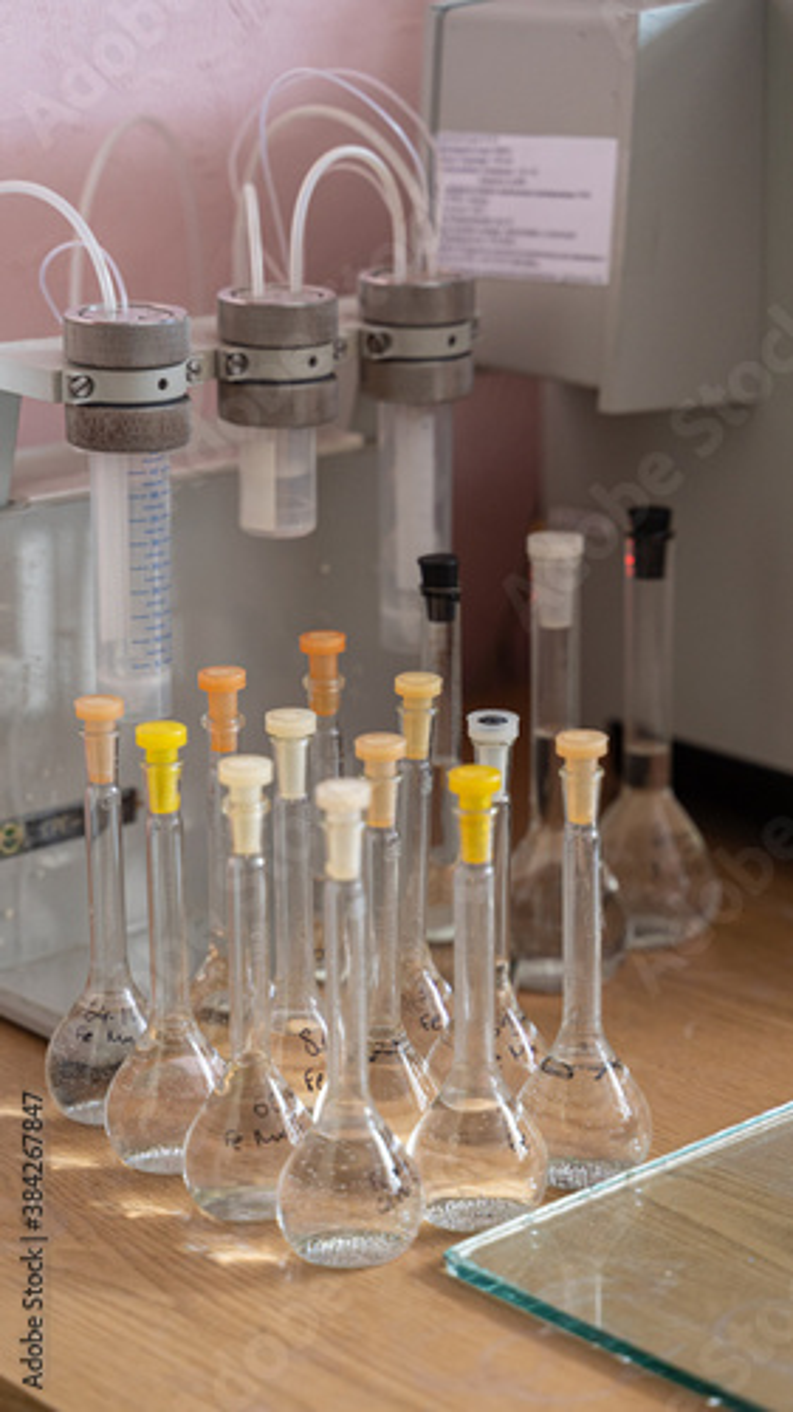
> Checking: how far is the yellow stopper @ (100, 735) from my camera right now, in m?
Looks like 1.356 m.
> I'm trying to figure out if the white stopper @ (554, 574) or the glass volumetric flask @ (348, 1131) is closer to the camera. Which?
That would be the glass volumetric flask.
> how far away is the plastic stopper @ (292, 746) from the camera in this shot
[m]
It's roughly 1.331 m from the lens.
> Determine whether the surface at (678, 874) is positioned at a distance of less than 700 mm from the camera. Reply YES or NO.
NO
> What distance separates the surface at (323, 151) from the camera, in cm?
Maybe 175.4 cm.
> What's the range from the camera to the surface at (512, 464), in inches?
76.0 in from the camera.
